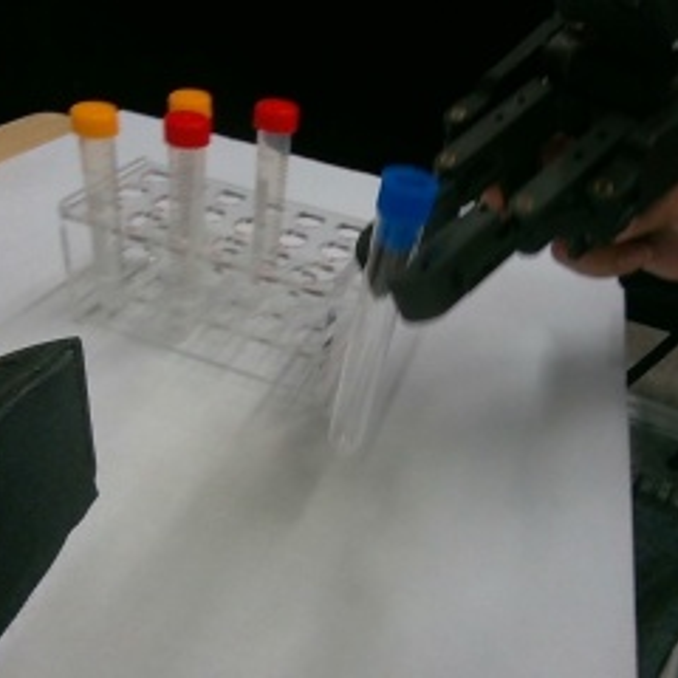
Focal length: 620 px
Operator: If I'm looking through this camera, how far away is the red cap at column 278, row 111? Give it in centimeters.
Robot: 30.4 cm from the camera.
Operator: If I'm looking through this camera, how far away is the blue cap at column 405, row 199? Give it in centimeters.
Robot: 17.2 cm from the camera.
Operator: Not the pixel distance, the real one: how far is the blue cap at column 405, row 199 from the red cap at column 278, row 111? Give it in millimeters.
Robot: Close to 159 mm.
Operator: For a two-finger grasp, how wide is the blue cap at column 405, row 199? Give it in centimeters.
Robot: Somewhere near 1.6 cm.
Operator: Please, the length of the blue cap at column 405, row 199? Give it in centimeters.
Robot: 2.4 cm.
